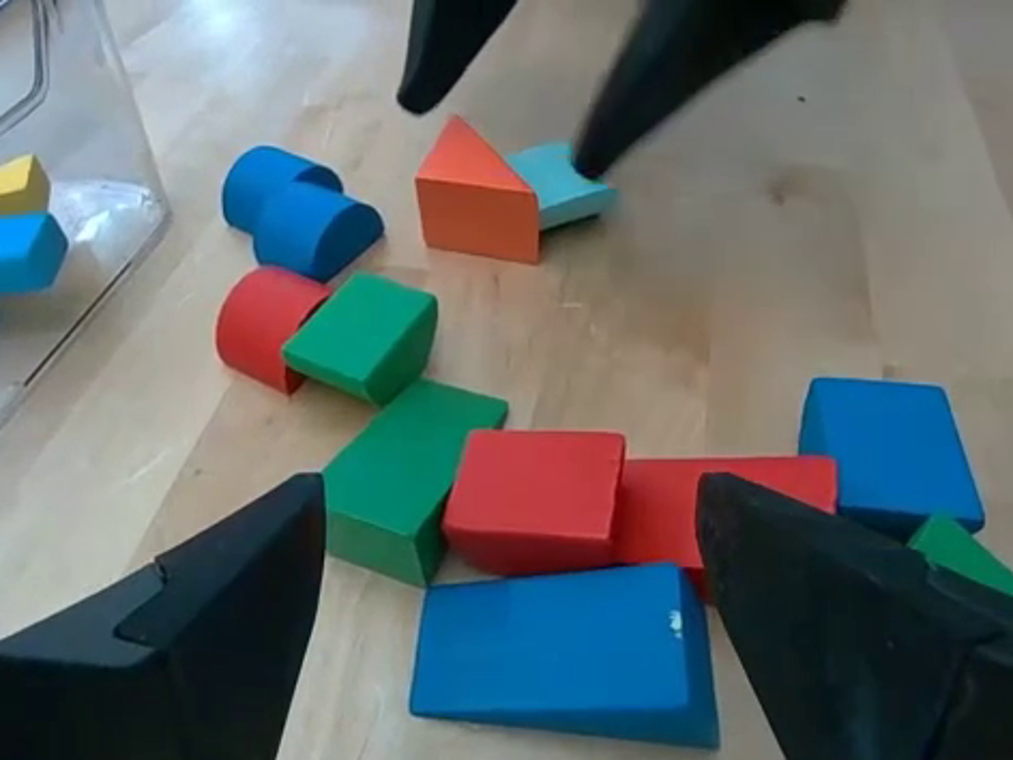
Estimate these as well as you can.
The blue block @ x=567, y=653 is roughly 3cm across.
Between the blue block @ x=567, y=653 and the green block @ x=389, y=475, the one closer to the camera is the blue block.
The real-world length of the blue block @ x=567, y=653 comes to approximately 6cm.
